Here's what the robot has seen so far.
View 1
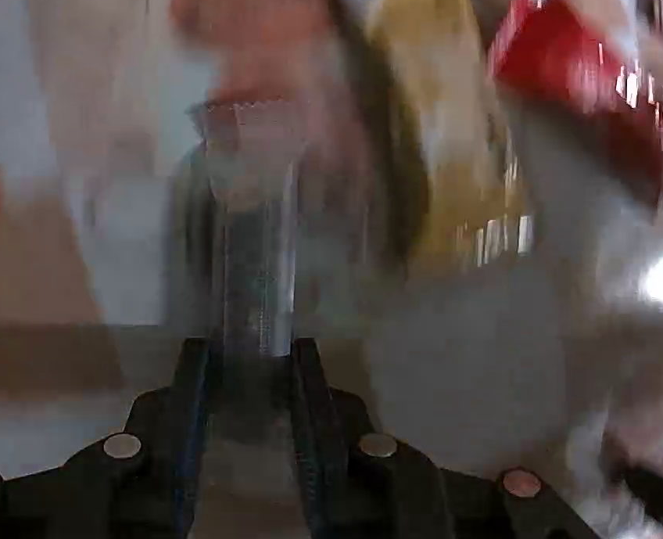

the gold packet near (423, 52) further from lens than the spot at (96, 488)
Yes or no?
Yes
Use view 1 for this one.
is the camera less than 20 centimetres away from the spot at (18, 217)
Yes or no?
Yes
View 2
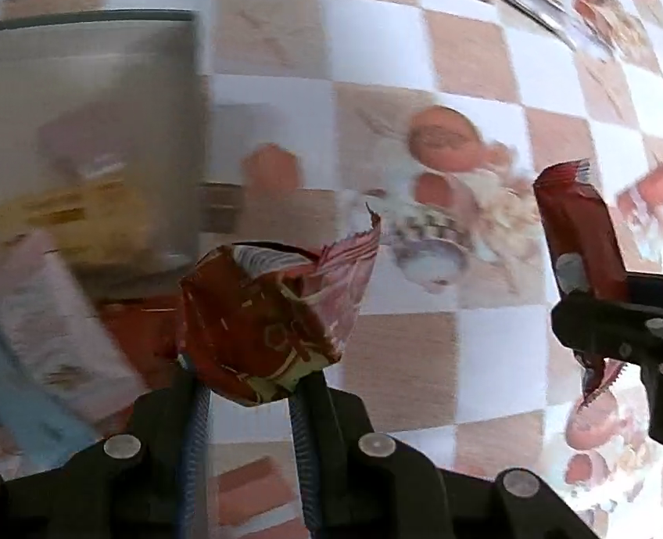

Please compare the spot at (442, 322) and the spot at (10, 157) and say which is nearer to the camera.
It looks like the spot at (10, 157) is nearer.
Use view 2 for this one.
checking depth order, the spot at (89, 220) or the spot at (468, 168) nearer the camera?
Closer: the spot at (89, 220)
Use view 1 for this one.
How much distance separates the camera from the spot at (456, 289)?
14.4 centimetres.
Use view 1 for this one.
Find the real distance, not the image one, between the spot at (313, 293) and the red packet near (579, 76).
Estimated: 11.0 centimetres.
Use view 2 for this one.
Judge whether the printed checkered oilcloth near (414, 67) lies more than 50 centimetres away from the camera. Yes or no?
No
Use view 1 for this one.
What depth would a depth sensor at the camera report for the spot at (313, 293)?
The camera is 13.7 centimetres from the spot at (313, 293).
